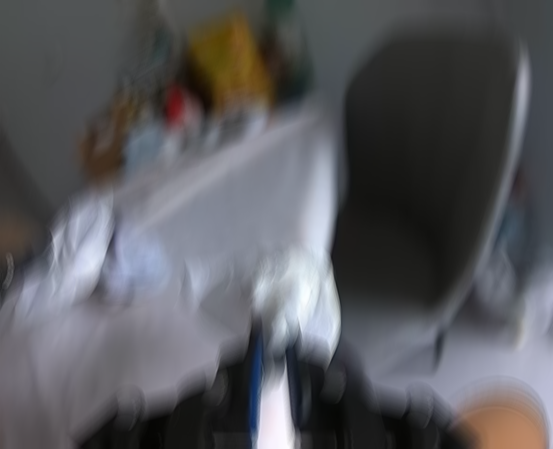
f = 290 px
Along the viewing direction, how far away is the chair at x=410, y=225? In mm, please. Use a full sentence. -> The estimated depth of the chair at x=410, y=225 from the camera is 633 mm.
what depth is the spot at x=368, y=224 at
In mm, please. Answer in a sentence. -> The distance between the camera and the spot at x=368, y=224 comes out to 681 mm.
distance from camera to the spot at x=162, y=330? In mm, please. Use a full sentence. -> Measured from the camera, the spot at x=162, y=330 is 224 mm away.
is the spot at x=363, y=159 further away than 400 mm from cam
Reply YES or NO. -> YES
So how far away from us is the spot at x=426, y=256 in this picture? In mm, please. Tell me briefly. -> The spot at x=426, y=256 sits 547 mm from the camera.
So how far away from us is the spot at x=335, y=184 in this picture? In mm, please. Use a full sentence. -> In this image, the depth of the spot at x=335, y=184 is roughly 377 mm.
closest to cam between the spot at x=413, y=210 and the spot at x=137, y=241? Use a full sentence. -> Of the spot at x=413, y=210 and the spot at x=137, y=241, the camera is closer to the spot at x=137, y=241.
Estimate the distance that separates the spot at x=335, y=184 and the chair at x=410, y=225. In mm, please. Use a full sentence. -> The direct distance between the spot at x=335, y=184 and the chair at x=410, y=225 works out to 354 mm.
